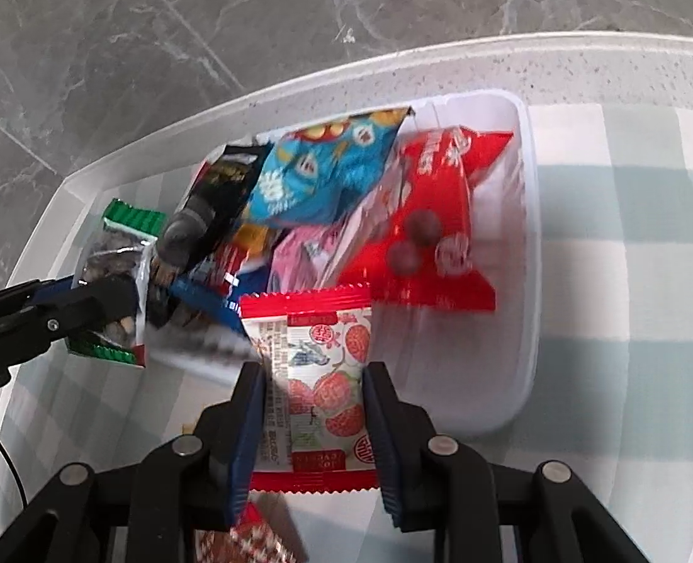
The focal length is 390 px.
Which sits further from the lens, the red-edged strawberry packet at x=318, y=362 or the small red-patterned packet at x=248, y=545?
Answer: the small red-patterned packet
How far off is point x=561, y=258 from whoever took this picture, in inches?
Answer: The camera is 7.0 inches from point x=561, y=258.
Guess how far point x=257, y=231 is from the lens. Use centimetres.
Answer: Its depth is about 22.4 centimetres.
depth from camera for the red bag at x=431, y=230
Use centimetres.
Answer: Roughly 16.7 centimetres.
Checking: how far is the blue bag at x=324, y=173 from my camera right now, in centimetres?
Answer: I'd say 17.6 centimetres.
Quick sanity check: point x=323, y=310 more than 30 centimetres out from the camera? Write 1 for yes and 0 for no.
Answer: 0
